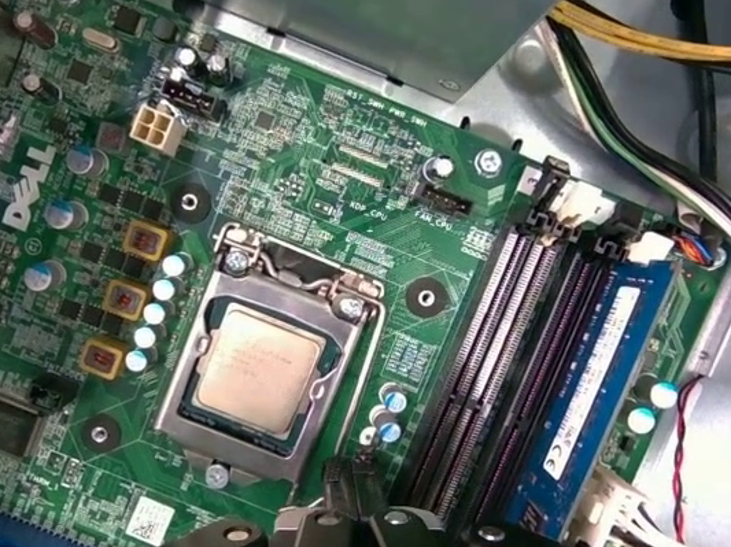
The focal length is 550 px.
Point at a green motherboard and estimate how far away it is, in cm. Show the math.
Location: (310, 161)
Endpoints: (61, 536), (260, 48)
Size in pixels = √((260 - 61)² + (536 - 48)²) = 527 px
Actual size ≈ 15.9 cm
Distance from the camera = focal length · actual size / size in pixels = 550 · 15.9 / 527 = 16.6 cm
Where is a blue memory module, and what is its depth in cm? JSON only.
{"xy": [584, 406], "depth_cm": 14.0}
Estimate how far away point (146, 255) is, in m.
0.152
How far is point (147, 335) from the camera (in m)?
0.154
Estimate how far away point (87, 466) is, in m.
0.164
